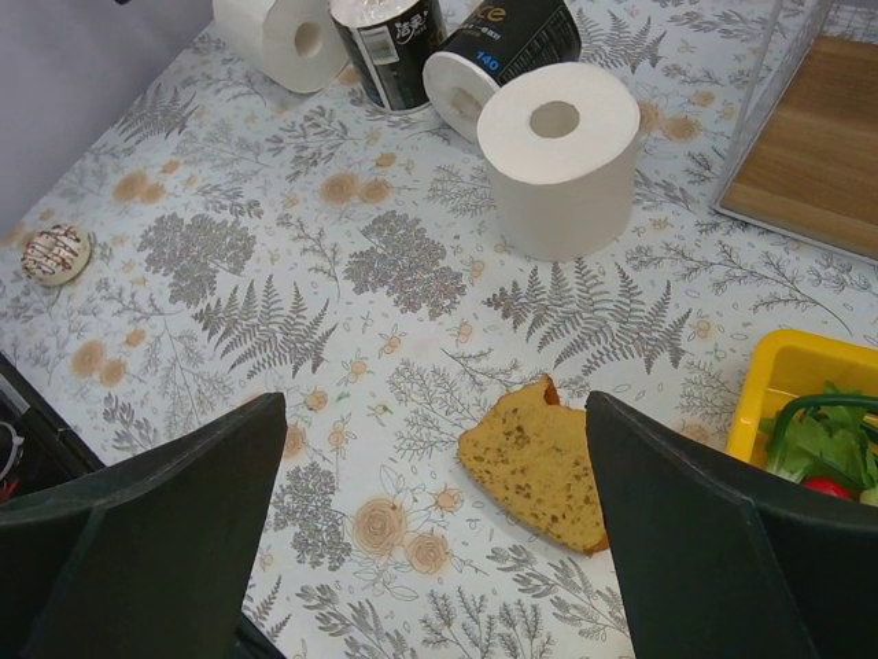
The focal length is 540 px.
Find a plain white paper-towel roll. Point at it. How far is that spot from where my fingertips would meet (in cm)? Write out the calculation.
Where the fingertips would meet: pixel (434, 405), depth ≈ 14.9 cm
Plain white paper-towel roll: pixel (559, 143), depth ≈ 36.5 cm
Forward = object depth − fingertip depth = 36.5 − 14.9 = 21.6 cm
Right of the fingertips ≈ 8.3 cm
Down from the fingertips ≈ -15.0 cm
Straight-line distance = √(forward² + right² + down²) = √(21.6² + 8.3² + (-15.0)²) = 27.6 cm
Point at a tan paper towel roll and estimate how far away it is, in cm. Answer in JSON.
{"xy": [288, 37], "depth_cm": 54.7}
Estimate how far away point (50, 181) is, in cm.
68.3
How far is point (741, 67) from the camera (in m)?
0.476
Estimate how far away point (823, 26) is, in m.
0.472
